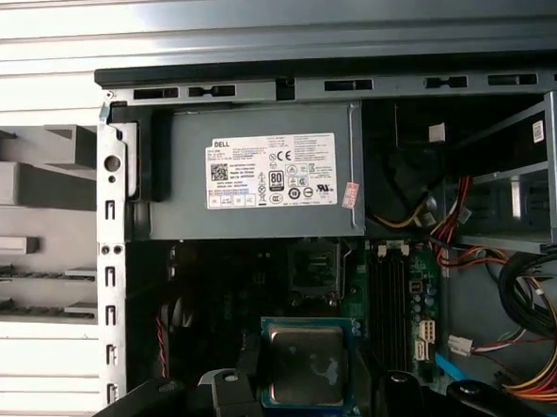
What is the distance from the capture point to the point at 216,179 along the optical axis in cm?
22.4

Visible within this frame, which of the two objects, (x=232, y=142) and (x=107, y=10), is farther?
(x=107, y=10)

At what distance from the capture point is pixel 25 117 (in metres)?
0.40

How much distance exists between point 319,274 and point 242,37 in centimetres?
25.8

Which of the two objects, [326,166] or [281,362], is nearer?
[281,362]

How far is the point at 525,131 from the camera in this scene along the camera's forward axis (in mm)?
240

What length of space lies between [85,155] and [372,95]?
286 mm

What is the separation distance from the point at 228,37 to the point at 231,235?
0.852 ft

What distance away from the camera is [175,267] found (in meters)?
0.34

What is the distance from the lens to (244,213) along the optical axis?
22.2cm

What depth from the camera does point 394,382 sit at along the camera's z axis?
10.5cm

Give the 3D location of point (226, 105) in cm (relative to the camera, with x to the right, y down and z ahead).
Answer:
(-3.0, -6.0, 21.7)

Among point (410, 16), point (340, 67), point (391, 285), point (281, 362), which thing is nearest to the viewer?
point (281, 362)

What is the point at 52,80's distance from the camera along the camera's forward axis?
1.314 feet

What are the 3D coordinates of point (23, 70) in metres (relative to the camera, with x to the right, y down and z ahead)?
(-0.279, -0.151, 0.403)

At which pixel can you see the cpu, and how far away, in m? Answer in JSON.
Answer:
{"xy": [304, 362], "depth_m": 0.151}

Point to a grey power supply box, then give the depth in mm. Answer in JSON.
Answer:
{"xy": [260, 171], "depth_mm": 222}

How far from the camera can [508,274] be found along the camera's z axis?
0.30 meters

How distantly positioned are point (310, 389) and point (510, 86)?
0.633ft
